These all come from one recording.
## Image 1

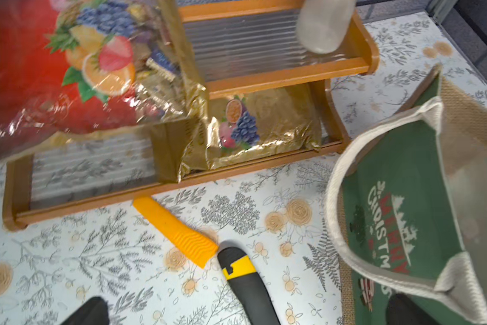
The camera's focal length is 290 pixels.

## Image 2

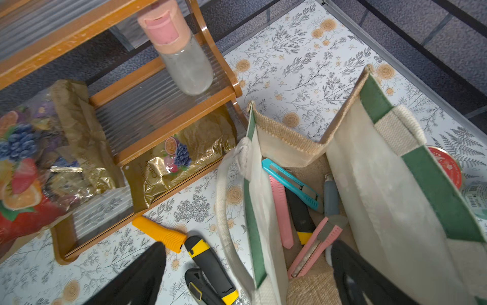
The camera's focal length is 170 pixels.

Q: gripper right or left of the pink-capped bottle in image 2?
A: right
